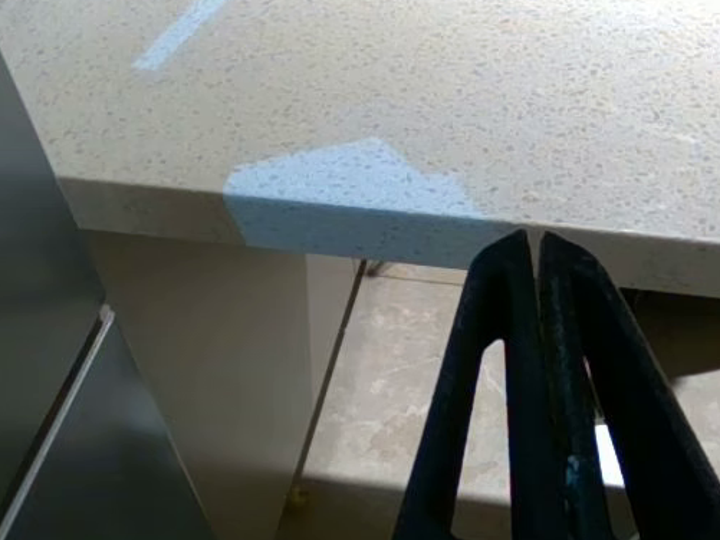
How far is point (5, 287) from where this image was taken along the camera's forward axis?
0.437m

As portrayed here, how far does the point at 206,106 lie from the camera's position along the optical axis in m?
0.585

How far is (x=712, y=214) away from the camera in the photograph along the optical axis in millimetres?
460

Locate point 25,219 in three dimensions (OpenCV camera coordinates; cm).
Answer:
(-15.4, -2.3, 45.3)

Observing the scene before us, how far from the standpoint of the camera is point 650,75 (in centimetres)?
55.1

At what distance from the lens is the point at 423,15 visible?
0.632 meters

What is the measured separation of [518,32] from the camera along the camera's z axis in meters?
0.601

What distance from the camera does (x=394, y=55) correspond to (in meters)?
0.600

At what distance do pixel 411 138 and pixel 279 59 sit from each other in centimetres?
12.5

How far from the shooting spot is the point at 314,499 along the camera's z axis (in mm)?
1308

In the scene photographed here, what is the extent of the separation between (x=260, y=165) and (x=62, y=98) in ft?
0.515

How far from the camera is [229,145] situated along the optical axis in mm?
554

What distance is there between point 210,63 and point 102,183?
0.393 feet

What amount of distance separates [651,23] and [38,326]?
409 mm

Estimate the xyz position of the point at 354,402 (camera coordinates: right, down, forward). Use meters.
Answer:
(-0.006, 0.201, 1.418)

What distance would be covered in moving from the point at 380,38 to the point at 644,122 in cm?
18.9

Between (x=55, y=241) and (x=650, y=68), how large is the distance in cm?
35.3

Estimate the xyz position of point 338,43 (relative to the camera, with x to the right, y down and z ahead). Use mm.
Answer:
(-12, -147, 618)
